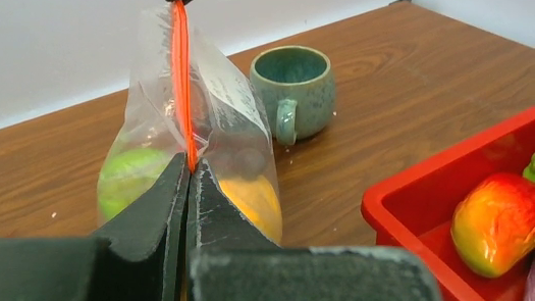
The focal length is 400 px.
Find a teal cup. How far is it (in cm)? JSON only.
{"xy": [286, 67], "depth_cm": 52.0}
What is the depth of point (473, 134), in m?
0.460
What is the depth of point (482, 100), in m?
0.509
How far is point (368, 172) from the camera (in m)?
0.428
